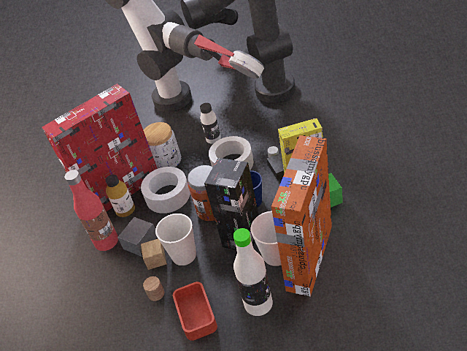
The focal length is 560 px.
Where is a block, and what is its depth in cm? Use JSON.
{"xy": [276, 166], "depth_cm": 140.2}
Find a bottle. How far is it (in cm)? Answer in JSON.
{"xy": [251, 276], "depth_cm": 104.6}
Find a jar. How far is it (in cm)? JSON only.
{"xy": [163, 145], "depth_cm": 142.7}
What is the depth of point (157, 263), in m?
1.26
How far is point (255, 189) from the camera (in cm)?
129.2
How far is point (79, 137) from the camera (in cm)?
126.1
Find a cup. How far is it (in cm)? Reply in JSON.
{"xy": [174, 232], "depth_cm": 127.3}
